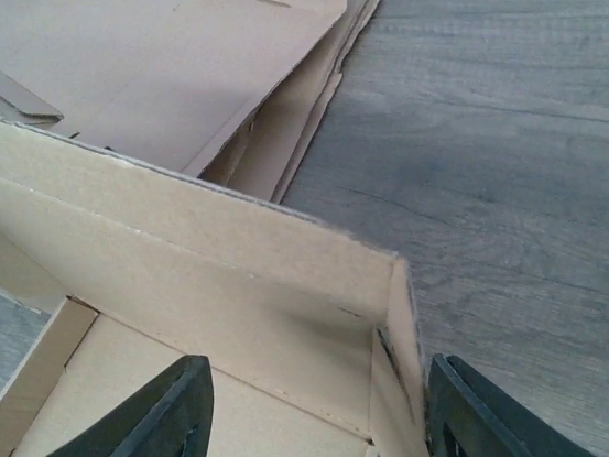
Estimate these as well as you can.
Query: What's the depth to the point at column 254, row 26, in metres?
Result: The depth is 0.380 metres.
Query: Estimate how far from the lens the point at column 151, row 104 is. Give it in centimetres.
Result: 37.0 centimetres or so.
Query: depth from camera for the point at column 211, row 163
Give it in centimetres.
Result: Depth: 32.4 centimetres.
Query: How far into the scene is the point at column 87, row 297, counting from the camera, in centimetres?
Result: About 26.2 centimetres.
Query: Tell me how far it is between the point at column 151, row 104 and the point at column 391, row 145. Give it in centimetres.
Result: That's roughly 20.9 centimetres.
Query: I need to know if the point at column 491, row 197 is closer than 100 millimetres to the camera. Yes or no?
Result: no
